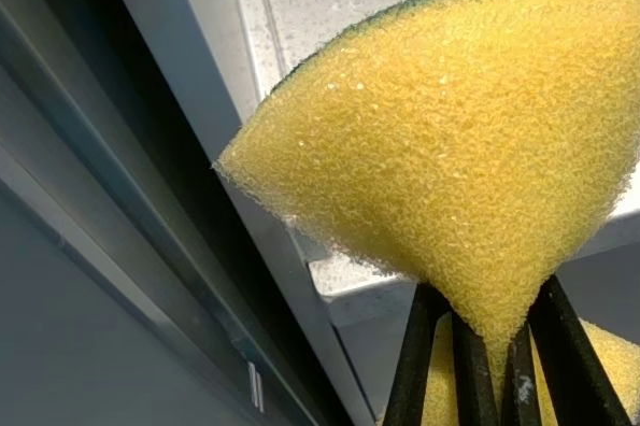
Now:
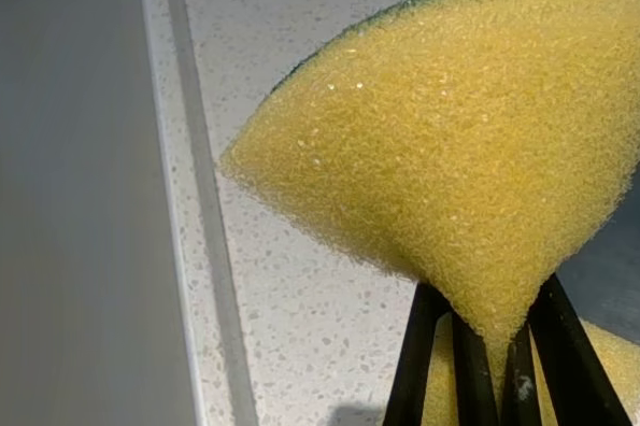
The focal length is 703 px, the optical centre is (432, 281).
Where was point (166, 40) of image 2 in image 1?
out of view
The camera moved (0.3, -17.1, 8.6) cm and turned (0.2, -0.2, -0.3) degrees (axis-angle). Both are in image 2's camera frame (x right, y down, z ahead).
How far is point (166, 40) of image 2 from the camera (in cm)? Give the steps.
Match in image 1: out of view, so can't triangulate
Depth ≈ 39.8 cm
